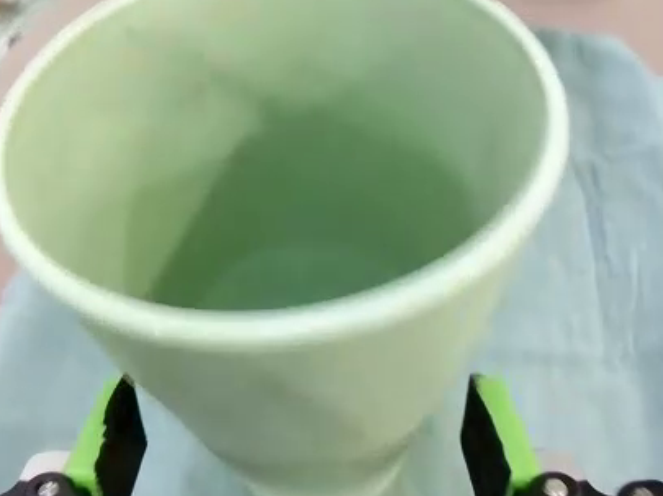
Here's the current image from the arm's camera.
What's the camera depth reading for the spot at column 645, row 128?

about 28.5 centimetres

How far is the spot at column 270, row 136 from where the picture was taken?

about 12.5 centimetres

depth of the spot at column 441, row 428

about 21.1 centimetres

